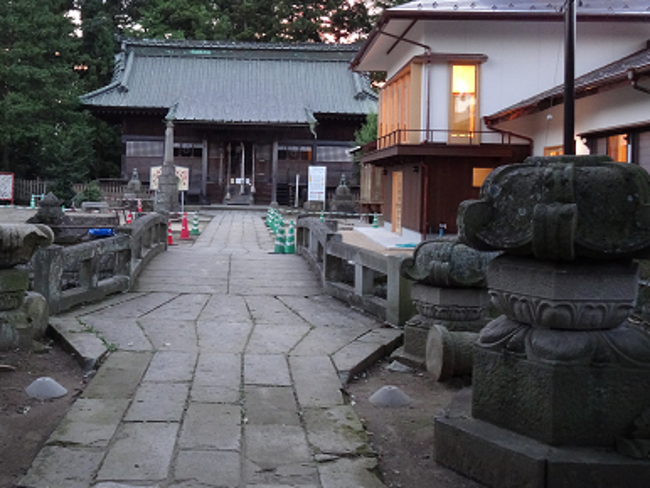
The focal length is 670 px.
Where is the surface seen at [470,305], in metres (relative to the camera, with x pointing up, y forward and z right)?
(-0.48, 5.60, 1.14)

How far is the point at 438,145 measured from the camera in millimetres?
19275

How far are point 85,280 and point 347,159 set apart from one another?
3041cm

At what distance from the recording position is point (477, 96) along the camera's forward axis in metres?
19.9

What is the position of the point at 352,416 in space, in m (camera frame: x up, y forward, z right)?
(-1.12, 4.59, 0.17)

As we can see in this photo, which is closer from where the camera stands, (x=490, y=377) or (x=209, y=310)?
(x=490, y=377)

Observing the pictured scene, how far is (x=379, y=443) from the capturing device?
4282mm

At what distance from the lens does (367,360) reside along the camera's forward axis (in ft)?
19.5

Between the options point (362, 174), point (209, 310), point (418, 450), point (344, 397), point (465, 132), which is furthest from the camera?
point (362, 174)

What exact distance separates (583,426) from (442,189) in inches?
651

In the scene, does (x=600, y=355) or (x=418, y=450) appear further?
(x=418, y=450)

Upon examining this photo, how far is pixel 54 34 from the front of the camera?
1266 inches

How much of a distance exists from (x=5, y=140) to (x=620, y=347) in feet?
107

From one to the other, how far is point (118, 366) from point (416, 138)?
1585 centimetres

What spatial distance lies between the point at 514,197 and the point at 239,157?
33.4 m

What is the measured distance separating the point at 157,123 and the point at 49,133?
5.90 m

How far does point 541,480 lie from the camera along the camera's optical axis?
10.8 ft

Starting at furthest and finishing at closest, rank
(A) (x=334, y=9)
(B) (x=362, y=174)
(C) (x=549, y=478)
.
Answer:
(A) (x=334, y=9), (B) (x=362, y=174), (C) (x=549, y=478)

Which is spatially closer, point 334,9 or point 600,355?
point 600,355

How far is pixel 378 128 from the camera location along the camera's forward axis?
93.3 ft

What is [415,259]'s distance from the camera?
5812 millimetres

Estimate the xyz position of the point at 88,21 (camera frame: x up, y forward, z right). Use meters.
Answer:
(14.07, 40.28, -14.92)

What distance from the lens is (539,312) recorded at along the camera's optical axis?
351 centimetres
